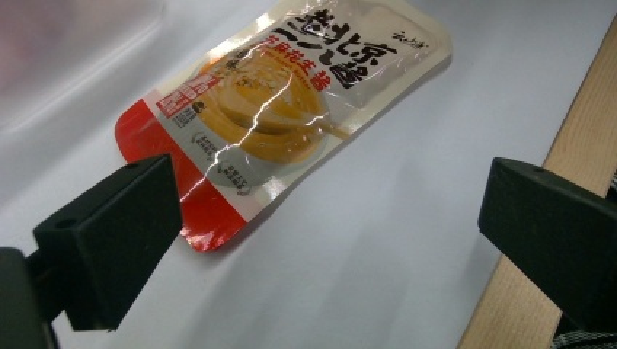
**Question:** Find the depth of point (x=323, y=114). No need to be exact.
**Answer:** 148 mm.

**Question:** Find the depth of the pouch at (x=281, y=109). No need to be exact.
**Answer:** 141 mm.

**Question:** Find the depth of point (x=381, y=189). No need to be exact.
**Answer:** 138 mm.

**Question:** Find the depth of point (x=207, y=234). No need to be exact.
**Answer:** 125 mm.

